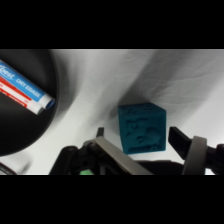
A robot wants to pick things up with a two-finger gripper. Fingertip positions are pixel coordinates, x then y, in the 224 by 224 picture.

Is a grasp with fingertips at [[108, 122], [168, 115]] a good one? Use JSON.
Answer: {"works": true}

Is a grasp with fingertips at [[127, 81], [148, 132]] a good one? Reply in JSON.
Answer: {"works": false, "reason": "finger_hits_object"}

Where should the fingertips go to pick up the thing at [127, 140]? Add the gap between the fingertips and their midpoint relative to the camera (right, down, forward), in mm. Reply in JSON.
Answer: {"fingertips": [[121, 146], [163, 105]], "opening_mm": 87, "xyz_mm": [44, 20, 180]}

